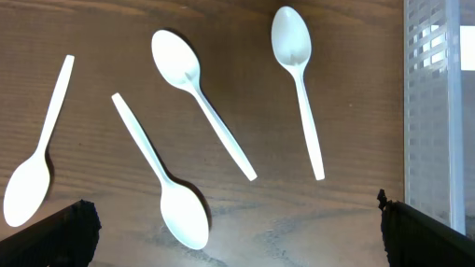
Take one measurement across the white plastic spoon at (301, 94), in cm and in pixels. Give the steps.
Actual span ≈ 17.1 cm
Edges: (284, 6), (318, 179)
Span in pixels = sqrt((318 - 284)^2 + (179 - 6)^2) = 176 px
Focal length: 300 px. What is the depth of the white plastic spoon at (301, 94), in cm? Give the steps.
Depth = focal length * actual span / span in pixels = 300 * 17.1 / 176 = 29.1 cm
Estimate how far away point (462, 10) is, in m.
0.303
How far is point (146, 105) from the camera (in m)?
0.303
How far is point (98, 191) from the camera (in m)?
0.295
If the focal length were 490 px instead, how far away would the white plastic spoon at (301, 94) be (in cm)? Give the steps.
Depth = focal length * actual span / span in pixels = 490 * 17.1 / 176 = 47.6 cm
